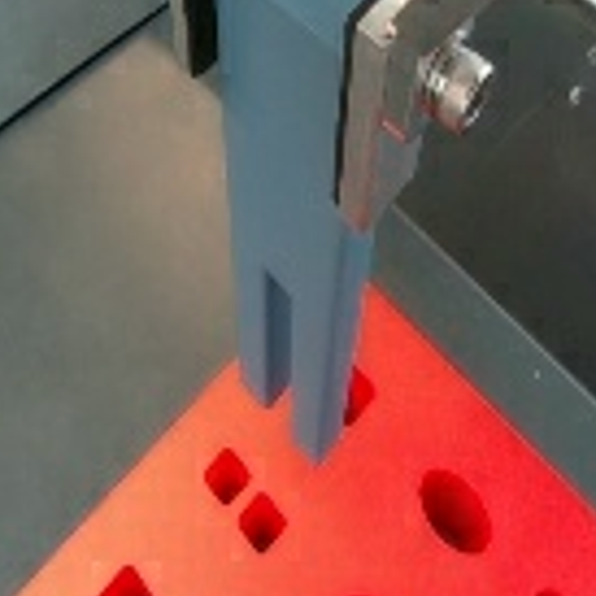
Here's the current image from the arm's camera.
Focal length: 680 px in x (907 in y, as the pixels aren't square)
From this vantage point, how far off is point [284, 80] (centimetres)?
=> 13.7 cm.
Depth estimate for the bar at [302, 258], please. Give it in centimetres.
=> 17.0 cm.
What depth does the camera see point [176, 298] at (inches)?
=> 17.2 in.
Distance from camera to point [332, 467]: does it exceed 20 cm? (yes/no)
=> Yes.
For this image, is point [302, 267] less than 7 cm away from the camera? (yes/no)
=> No.
